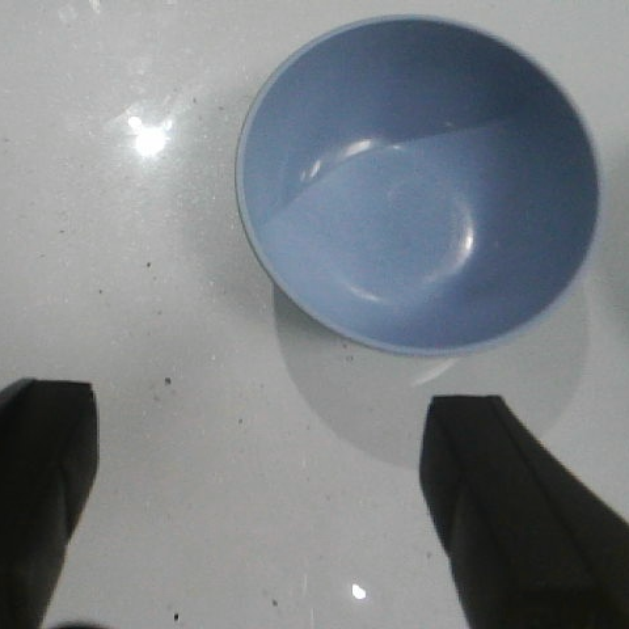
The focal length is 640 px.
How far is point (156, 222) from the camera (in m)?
0.292
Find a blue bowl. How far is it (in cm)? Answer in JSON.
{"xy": [417, 167], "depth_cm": 29.3}
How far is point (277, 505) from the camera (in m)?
0.258
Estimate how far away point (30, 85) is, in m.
0.313
